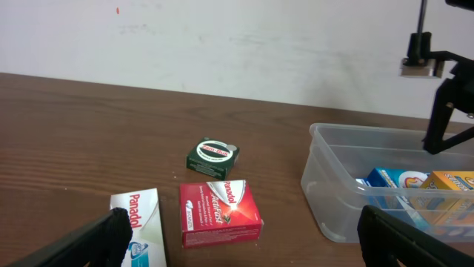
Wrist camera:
How far are the tips of the gripper jaws from the red box seen at (221,219)? 17.7 cm.
Along the approach axis only, how far from the fingertips to the yellow box seen at (441,180)? 16.5 cm.
Teleop check — nudging the hand 50 cm forward, would it still be short of the green box seen at (211,158)? Answer yes or no. No.
How far laterally do the gripper fingers have to travel to be aligned with the green box seen at (211,158)? Left by 4.1 cm.
Say whether the arm needs to shift left or right to align with the yellow box seen at (441,180). Right.
